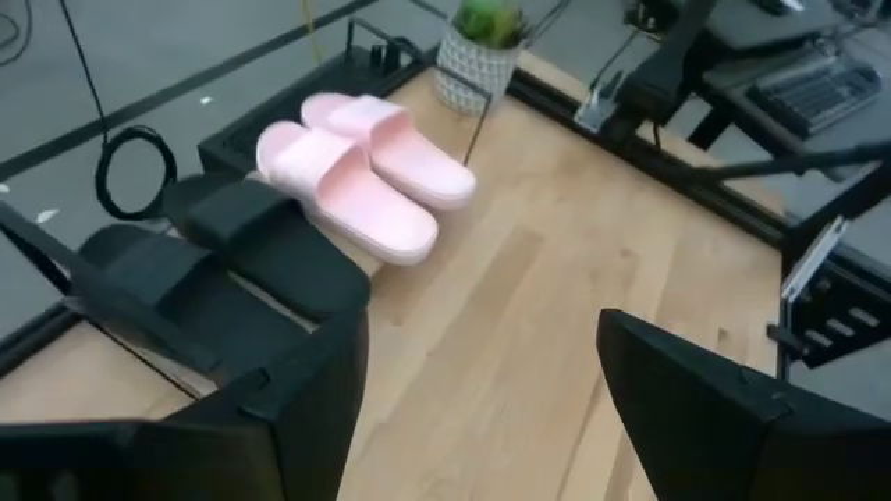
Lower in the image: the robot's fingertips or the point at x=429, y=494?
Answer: The point at x=429, y=494
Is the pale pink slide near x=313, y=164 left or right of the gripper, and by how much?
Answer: Left 15.8 centimetres
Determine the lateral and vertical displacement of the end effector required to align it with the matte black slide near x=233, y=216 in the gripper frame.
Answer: Left 21.8 centimetres, down 5.7 centimetres
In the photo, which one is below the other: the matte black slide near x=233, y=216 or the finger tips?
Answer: The finger tips
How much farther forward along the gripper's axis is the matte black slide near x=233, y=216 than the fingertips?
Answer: 32.0 centimetres
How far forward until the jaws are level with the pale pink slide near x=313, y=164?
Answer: 39.4 centimetres
